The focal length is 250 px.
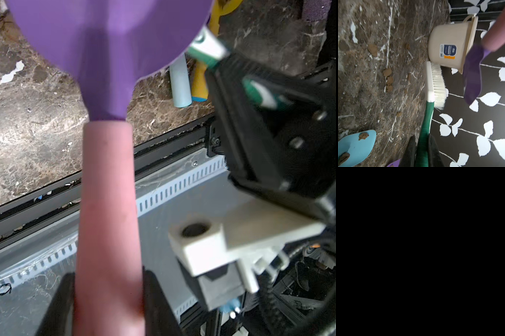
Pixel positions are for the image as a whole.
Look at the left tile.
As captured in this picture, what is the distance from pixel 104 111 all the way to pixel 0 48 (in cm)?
20.2

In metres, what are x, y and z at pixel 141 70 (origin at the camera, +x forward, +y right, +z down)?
(0.092, -0.011, -0.035)

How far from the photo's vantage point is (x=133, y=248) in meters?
0.08

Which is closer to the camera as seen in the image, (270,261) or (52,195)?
(270,261)

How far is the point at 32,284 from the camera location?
1.102ft

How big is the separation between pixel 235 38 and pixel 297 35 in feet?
0.60

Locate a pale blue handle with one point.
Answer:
[180,86]

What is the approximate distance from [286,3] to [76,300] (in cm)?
55.3

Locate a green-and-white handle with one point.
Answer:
[210, 47]

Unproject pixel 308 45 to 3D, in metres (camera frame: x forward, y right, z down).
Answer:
(0.576, 0.275, -0.238)

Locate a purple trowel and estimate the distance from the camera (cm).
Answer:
[111,5], 8.5 cm

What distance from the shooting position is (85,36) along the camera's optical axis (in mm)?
83

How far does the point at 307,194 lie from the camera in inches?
6.40

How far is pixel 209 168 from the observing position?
51.4 centimetres

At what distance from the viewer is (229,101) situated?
166 mm

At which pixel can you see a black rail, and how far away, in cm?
(24, 211), 28.6 cm

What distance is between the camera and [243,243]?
17.5cm

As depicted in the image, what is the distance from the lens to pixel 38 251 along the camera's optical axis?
32.0 cm

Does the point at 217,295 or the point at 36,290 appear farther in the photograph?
the point at 36,290

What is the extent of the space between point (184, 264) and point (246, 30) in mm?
394

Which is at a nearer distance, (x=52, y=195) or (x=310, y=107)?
(x=310, y=107)
